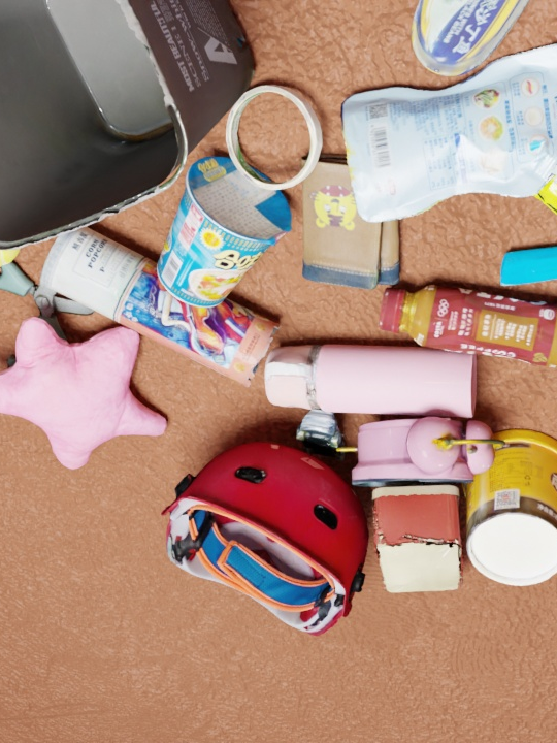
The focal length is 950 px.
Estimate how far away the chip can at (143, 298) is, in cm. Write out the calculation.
Opposite edges: (47, 253), (268, 351)
Real size across the view ≈ 22.8 cm
Size in the image = √((268 - 47)² + (351 - 253)²) = 242 px
Distance from the camera = focal length · real size / size in the image = 950 · 22.8 / 242 = 89.5 cm
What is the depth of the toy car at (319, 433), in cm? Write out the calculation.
Opposite edges: (295, 436), (343, 436)
Real size across the view ≈ 4.8 cm
Size in the image = 343 - 295 = 48 px
Distance from the camera = focal length · real size / size in the image = 950 · 4.8 / 48 = 95.0 cm
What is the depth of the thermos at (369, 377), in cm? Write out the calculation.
Opposite edges: (263, 377), (476, 382)
Real size across the view ≈ 20.0 cm
Size in the image = √((476 - 263)² + (382 - 377)²) = 213 px
Distance from the camera = focal length · real size / size in the image = 950 · 20.0 / 213 = 89.2 cm
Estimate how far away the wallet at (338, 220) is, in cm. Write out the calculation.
Opposite edges: (341, 157), (341, 285)
Real size across the view ≈ 11.3 cm
Size in the image = 285 - 157 = 128 px
Distance from the camera = focal length · real size / size in the image = 950 · 11.3 / 128 = 83.9 cm
